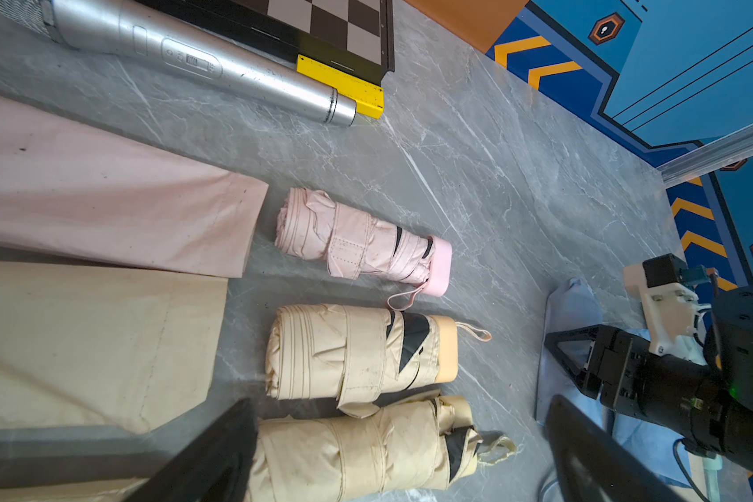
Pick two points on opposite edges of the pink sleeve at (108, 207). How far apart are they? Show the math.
Real size ~ 7.8 cm
Edge pixels: (93, 260), (128, 139)
Size in the image = sqrt((128 - 93)**2 + (260 - 139)**2) = 126 px
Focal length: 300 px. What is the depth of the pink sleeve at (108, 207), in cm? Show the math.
Depth = focal length * real size / size in the image = 300 * 7.8 / 126 = 18.6 cm
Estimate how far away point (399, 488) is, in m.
0.20
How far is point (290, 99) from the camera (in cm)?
26.2
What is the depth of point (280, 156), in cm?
26.6
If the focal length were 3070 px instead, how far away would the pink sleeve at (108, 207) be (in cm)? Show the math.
Depth = focal length * real size / size in the image = 3070 * 7.8 / 126 = 190.0 cm
